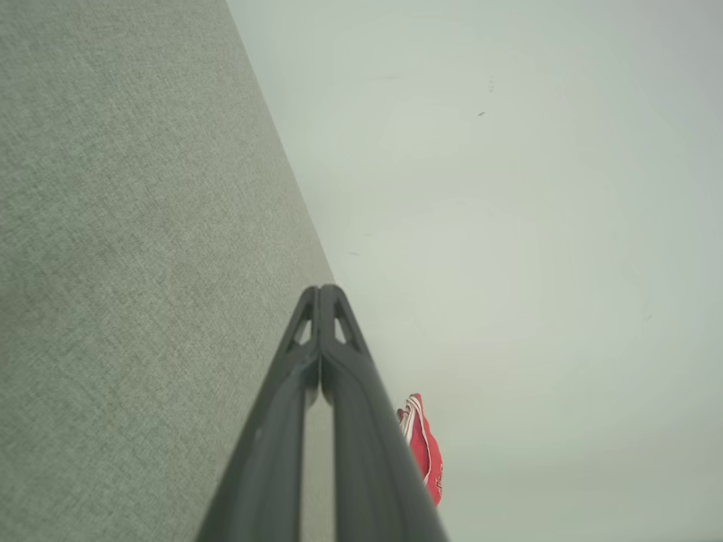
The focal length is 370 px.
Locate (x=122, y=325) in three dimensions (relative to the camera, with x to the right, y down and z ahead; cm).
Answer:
(-11.2, 2.5, 15.8)

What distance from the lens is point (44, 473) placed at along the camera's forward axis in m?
0.114

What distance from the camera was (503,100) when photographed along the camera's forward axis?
0.559 m

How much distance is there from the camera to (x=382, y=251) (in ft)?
2.156

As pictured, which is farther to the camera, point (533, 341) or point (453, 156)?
point (533, 341)

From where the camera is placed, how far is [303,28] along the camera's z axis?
1.685 feet

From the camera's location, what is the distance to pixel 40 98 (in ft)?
0.455

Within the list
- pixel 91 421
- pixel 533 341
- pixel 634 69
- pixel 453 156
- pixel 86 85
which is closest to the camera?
pixel 91 421

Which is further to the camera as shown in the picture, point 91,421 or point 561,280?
point 561,280

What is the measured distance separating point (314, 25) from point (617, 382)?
2.544 ft

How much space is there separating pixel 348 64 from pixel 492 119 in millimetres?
225

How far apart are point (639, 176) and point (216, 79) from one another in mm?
549

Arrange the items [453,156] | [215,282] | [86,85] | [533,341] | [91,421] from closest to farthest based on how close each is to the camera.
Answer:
[91,421] < [86,85] < [215,282] < [453,156] < [533,341]

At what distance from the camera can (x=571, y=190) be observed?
1.830 ft

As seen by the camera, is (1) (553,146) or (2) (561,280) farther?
(2) (561,280)

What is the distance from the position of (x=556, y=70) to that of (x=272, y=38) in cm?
38.5

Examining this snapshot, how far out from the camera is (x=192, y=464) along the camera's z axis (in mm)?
181

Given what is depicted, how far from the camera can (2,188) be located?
11.8 cm

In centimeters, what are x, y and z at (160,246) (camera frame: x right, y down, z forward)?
(-11.2, -1.4, 19.2)

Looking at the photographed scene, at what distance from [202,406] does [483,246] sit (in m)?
0.517

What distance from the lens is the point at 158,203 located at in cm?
19.9

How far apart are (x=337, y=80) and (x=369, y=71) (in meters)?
0.048

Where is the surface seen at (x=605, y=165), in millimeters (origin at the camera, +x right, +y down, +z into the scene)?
(329, -142, 535)
